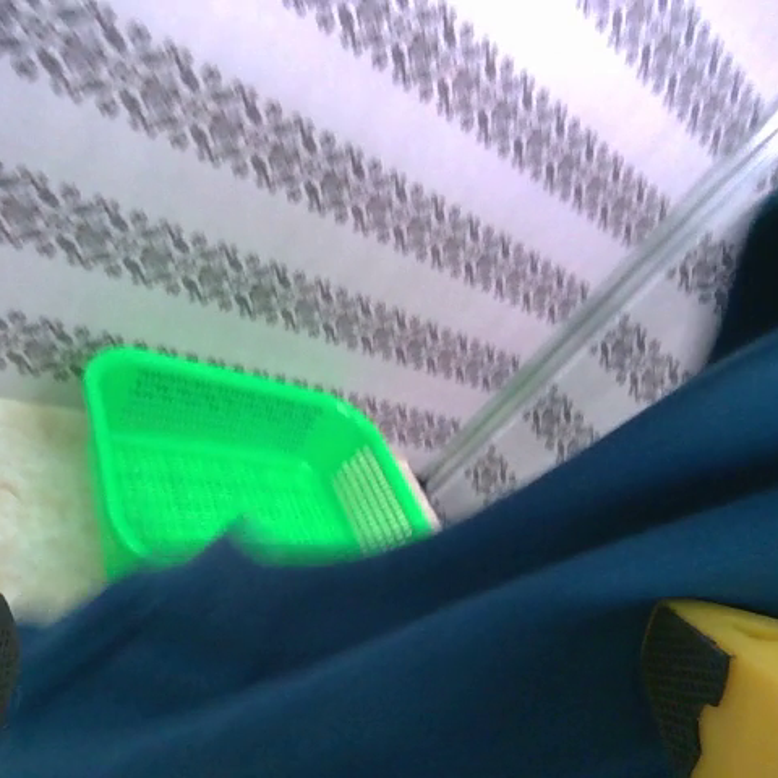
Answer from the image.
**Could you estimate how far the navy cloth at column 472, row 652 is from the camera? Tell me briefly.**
Roughly 10.2 cm.

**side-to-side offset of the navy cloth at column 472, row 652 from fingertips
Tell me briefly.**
2.3 cm to the right.

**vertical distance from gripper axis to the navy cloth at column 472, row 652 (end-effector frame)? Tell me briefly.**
Estimate: 1.0 cm down.

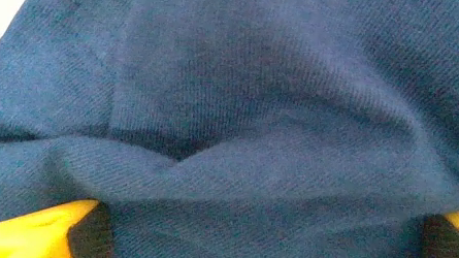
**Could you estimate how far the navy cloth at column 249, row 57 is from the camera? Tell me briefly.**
Roughly 8.5 cm.

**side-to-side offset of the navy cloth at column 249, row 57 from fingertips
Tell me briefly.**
0.4 cm to the left.

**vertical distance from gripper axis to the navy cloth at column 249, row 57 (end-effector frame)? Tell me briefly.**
Estimate: 3.8 cm up.

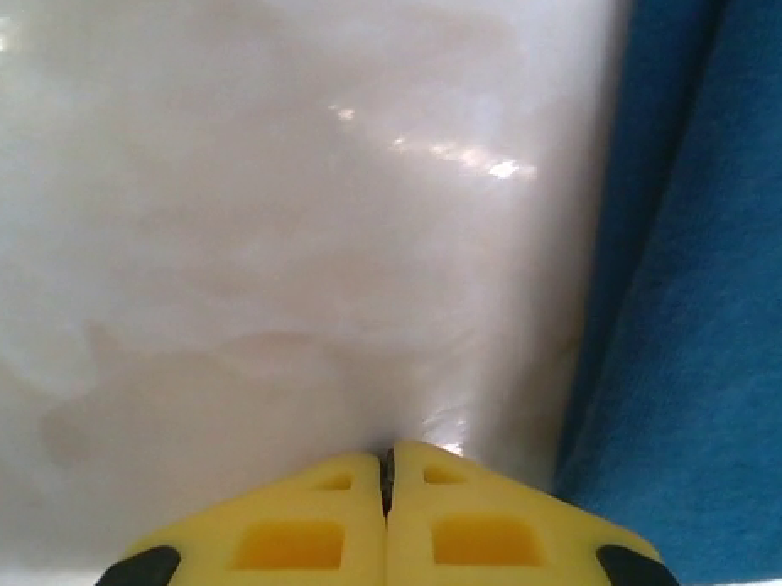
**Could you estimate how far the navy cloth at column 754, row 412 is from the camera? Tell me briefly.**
Roughly 9.8 cm.

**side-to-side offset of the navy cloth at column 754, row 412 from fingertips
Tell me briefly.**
5.4 cm to the right.

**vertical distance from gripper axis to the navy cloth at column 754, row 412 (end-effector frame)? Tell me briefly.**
Estimate: 0.5 cm up.

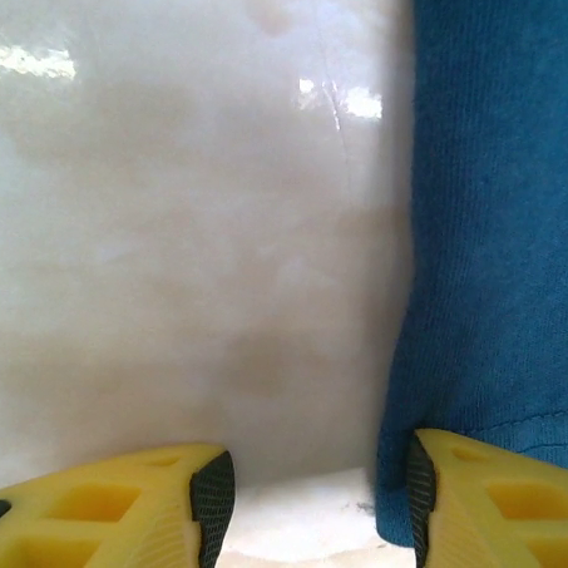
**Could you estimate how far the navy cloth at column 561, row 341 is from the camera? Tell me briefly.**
Roughly 9.3 cm.

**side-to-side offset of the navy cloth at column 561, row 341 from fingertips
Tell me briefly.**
4.6 cm to the right.

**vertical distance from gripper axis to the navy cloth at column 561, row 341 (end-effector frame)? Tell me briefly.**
Estimate: 1.9 cm up.

